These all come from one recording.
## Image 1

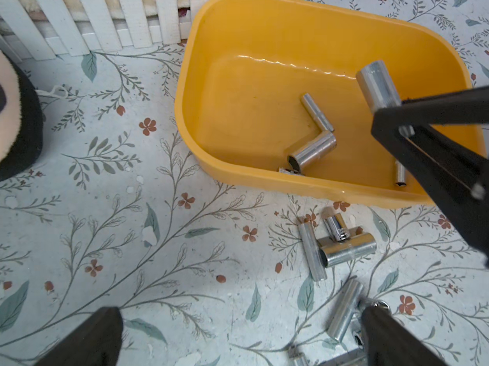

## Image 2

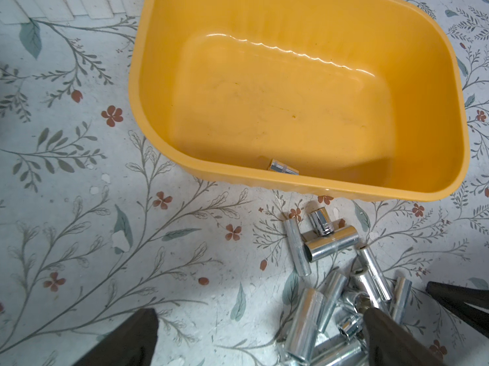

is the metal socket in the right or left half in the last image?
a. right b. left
a. right
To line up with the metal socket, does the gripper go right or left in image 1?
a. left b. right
b. right
